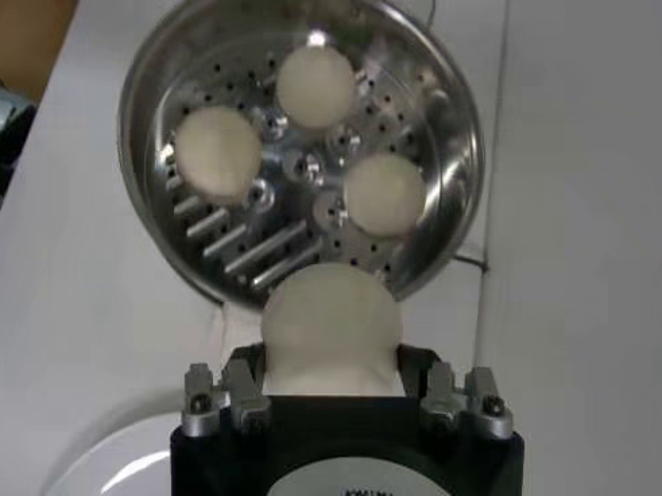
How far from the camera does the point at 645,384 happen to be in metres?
0.341

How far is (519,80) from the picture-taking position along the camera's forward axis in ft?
2.102

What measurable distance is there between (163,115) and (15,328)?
295 mm

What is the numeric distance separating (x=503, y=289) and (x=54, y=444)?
554 millimetres

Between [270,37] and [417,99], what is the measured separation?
0.525 feet

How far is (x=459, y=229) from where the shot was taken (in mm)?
356

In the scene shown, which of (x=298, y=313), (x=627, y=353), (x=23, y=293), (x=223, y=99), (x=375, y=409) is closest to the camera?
(x=375, y=409)

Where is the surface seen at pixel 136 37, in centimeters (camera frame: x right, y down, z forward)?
(-25.6, -27.8, 56.9)

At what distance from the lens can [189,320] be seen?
507 mm

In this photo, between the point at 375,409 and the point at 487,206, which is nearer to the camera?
the point at 375,409

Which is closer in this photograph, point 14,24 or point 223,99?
point 223,99

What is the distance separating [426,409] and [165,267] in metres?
0.429

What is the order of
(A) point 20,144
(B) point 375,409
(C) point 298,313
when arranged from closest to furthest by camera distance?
1. (B) point 375,409
2. (C) point 298,313
3. (A) point 20,144

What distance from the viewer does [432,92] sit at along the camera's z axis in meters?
0.416

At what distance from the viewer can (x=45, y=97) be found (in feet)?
1.728

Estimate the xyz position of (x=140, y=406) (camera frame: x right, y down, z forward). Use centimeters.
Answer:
(-21.1, 17.5, 47.6)

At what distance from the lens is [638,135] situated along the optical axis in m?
0.398

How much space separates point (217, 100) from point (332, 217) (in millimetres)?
157

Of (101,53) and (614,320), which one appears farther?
(101,53)

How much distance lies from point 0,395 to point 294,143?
40.9cm

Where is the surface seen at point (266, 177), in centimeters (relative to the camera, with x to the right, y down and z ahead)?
(-6.1, -6.6, 41.4)

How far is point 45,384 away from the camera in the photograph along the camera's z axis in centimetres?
46.1

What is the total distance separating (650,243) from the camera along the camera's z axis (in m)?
0.363
